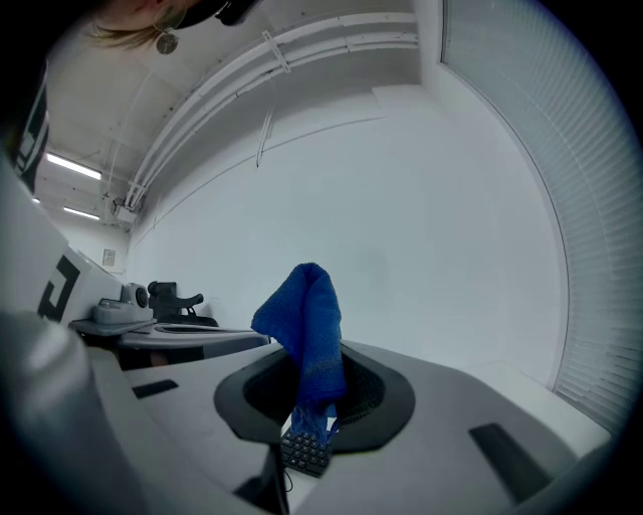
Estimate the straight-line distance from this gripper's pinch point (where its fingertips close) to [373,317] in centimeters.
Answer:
56.1

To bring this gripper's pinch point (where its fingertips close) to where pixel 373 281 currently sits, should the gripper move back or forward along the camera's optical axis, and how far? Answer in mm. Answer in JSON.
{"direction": "forward", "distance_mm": 507}

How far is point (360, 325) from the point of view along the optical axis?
1.970 ft

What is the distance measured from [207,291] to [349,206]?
1076 mm

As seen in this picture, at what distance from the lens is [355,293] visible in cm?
62.9

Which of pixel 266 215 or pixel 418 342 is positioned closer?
pixel 418 342

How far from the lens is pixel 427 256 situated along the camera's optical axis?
0.556 m

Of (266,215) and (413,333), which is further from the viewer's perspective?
(266,215)

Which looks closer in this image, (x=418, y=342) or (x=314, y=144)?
(x=418, y=342)

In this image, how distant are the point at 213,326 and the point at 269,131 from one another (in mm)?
1533

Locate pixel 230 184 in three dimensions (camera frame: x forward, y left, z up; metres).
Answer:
(1.011, 0.703, 0.598)

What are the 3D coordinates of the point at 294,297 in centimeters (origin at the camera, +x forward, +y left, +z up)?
(10.1, 1.8, -2.4)

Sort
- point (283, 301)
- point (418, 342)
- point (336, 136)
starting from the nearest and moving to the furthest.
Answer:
1. point (283, 301)
2. point (418, 342)
3. point (336, 136)

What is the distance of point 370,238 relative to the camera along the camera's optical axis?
0.643 metres

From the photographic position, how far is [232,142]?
3.806ft

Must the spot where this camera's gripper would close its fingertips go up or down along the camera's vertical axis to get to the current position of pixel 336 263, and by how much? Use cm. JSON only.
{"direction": "up", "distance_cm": 4.6}

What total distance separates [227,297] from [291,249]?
529 millimetres

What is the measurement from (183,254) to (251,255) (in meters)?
0.898

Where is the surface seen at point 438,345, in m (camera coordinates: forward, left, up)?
(0.477, -0.473, -0.338)

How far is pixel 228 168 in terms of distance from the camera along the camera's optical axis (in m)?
1.063

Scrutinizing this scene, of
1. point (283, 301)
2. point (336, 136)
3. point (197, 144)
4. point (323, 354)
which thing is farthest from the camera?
point (197, 144)

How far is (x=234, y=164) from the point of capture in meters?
1.044

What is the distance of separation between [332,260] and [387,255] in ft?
0.789

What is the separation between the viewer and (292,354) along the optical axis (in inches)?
2.97

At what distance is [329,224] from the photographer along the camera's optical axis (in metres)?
0.712

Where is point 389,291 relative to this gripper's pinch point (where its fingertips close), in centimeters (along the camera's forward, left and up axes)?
(48.0, -28.7, -6.9)

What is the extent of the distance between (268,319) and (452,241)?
2.449ft
